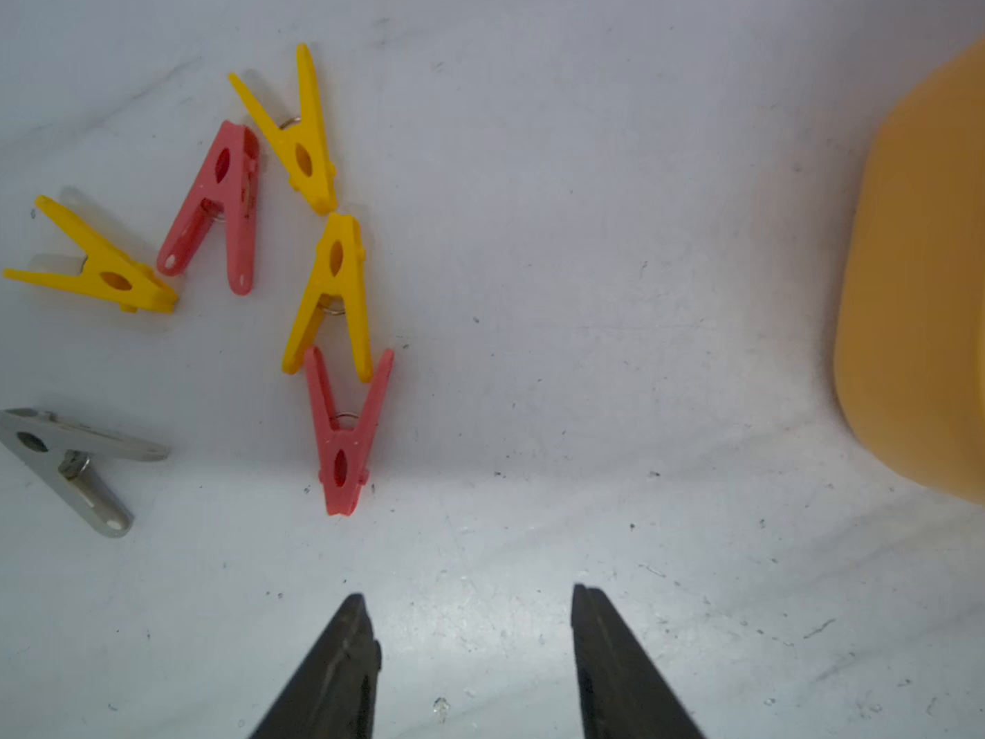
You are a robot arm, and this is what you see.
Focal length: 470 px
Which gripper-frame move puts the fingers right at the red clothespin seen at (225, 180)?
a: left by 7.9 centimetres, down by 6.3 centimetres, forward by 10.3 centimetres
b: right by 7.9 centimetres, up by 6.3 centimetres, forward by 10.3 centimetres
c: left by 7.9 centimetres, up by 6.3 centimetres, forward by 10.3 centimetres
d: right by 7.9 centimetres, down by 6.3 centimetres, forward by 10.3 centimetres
c: left by 7.9 centimetres, up by 6.3 centimetres, forward by 10.3 centimetres

